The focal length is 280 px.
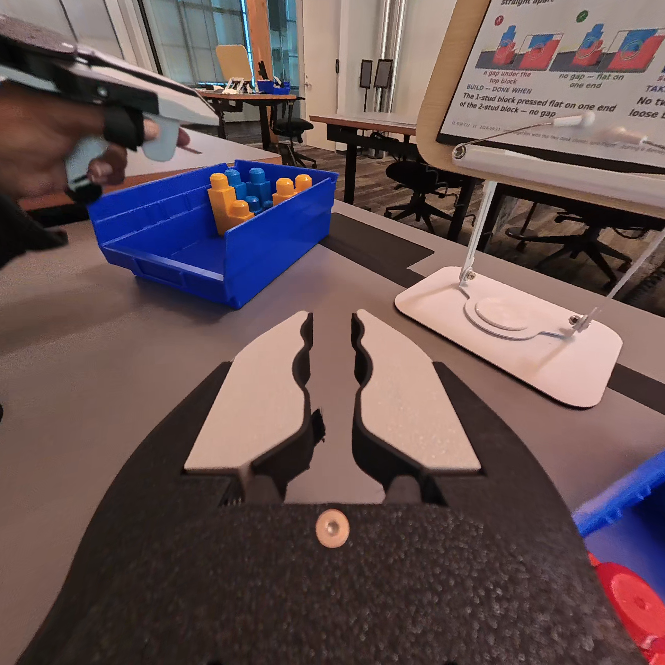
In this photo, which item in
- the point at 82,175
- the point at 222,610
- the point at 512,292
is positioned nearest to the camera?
the point at 222,610

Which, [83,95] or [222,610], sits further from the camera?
[83,95]

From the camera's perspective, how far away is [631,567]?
6.57 inches

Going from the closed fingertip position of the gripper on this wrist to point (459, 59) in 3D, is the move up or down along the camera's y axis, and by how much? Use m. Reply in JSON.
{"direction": "up", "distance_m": 0.255}

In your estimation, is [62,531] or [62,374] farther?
[62,374]

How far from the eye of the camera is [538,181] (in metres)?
0.236

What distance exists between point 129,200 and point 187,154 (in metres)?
0.478

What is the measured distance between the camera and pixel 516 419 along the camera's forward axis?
243mm

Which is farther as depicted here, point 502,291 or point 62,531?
point 502,291

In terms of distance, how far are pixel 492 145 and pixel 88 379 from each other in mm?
439

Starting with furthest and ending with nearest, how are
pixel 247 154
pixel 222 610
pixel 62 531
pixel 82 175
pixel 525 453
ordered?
pixel 247 154 > pixel 82 175 > pixel 62 531 > pixel 525 453 > pixel 222 610

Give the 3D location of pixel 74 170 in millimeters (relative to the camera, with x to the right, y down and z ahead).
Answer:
(-224, -141, 242)

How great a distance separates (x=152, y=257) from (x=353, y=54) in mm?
5535

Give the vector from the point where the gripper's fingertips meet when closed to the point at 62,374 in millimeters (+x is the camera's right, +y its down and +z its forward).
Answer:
(-258, 49, 122)

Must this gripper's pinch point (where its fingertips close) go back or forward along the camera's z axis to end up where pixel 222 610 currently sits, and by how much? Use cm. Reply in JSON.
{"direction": "back", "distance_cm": 10.3}

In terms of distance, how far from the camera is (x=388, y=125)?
161.1 centimetres

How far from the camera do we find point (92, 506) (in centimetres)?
18.5

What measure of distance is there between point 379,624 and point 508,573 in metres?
0.022

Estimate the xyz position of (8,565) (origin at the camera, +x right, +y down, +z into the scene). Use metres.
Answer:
(-0.188, 0.135, 0.162)

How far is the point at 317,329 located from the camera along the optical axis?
12.79 inches

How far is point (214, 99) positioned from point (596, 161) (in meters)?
3.715

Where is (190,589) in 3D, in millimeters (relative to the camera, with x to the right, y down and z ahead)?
(-22, 39, 43)

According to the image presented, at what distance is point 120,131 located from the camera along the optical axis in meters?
0.227

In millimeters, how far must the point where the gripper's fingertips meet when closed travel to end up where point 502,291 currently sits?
339

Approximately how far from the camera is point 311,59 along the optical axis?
181.03 inches

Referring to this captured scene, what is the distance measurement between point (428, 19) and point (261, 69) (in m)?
2.436

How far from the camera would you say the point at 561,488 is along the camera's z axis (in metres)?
0.201
